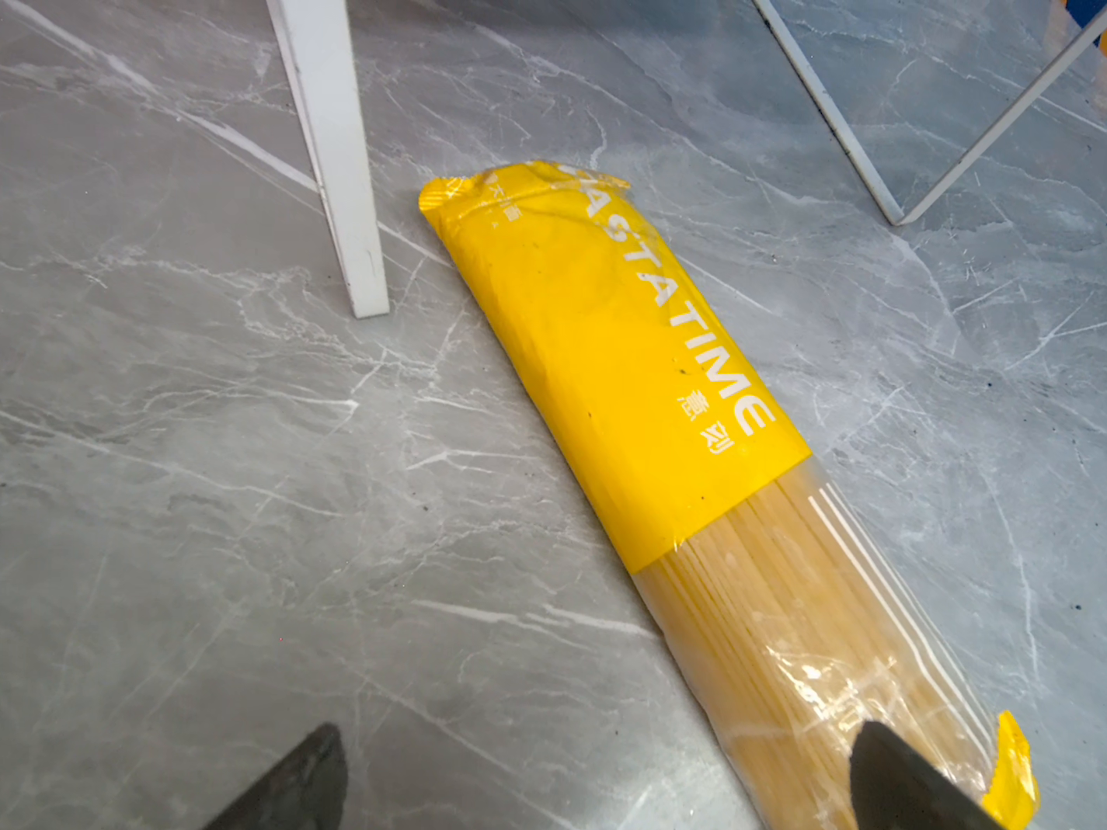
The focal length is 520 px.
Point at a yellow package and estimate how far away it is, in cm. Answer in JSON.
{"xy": [803, 642], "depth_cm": 15.8}
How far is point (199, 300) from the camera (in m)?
0.178
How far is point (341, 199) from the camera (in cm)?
14.3
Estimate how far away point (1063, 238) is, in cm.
34.2
